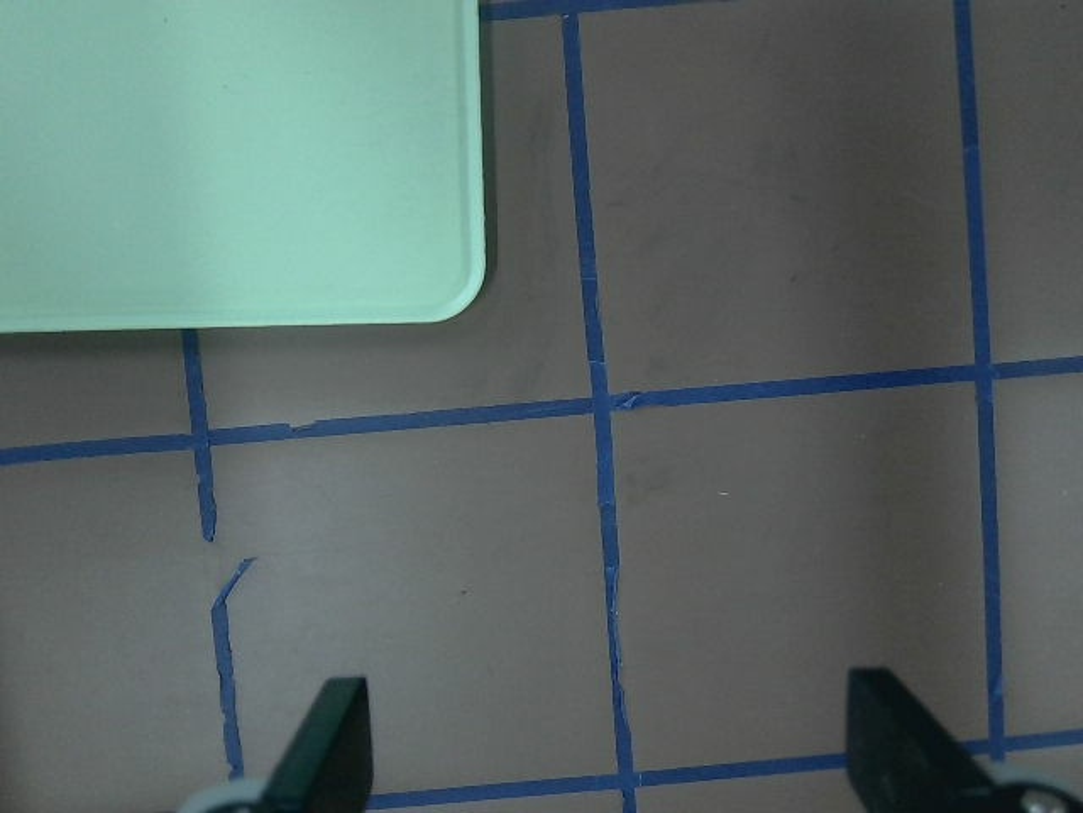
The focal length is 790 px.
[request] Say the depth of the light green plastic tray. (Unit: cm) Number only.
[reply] 46.4
